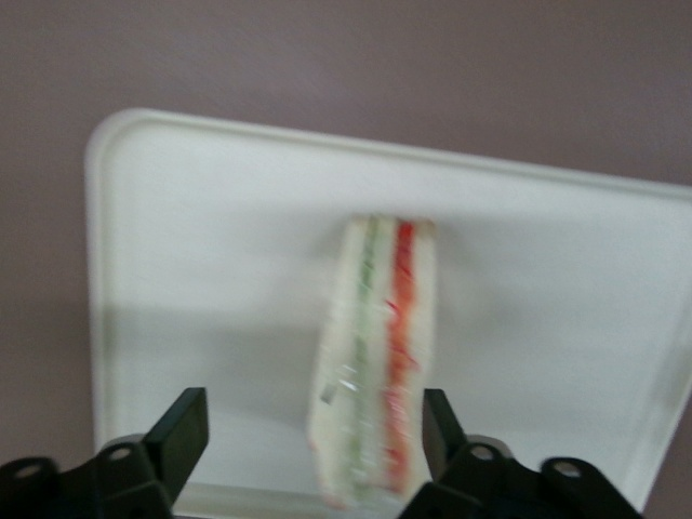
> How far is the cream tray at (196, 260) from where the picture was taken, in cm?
Its depth is about 25.4 cm.
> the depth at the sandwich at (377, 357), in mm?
Roughly 209 mm from the viewpoint.
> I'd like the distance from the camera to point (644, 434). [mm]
Estimated at 291 mm.
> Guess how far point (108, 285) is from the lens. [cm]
I'd say 25.8 cm.
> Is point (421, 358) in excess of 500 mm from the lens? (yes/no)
No
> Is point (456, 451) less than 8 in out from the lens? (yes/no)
Yes
